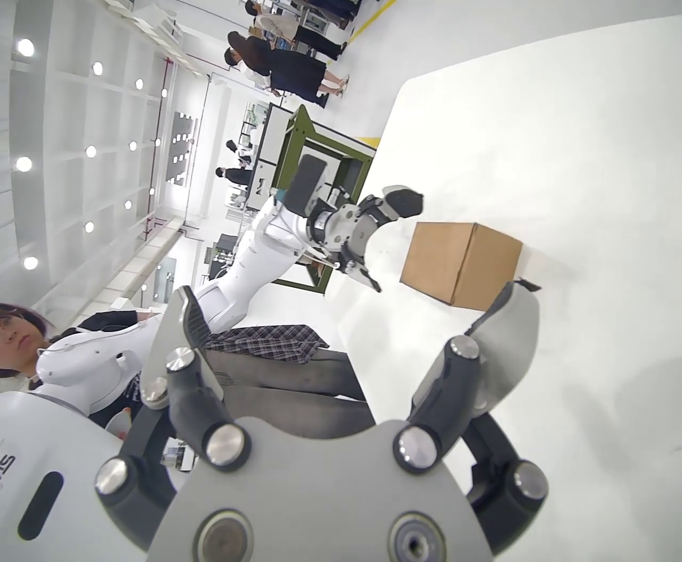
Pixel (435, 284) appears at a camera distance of 0.27 metres.
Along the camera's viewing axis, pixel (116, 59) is 4.36 metres out.
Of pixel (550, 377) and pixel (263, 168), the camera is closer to pixel (550, 377).
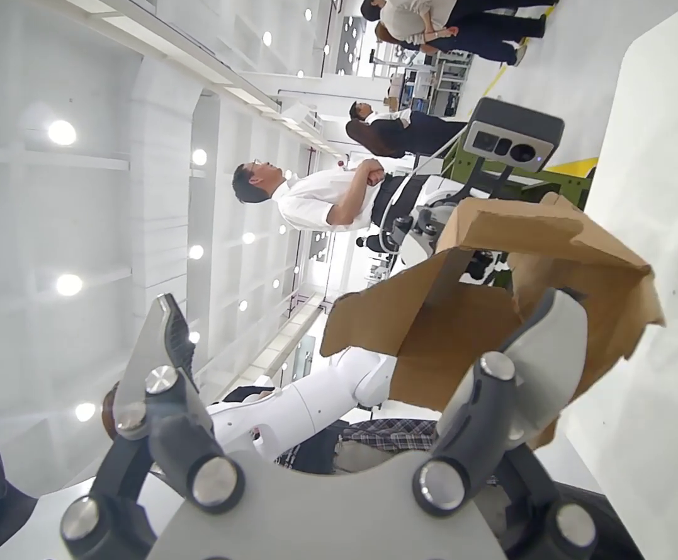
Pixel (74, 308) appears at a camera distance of 3.74 metres.
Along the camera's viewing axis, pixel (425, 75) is 4.17 metres out.
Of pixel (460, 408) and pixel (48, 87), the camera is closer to pixel (460, 408).
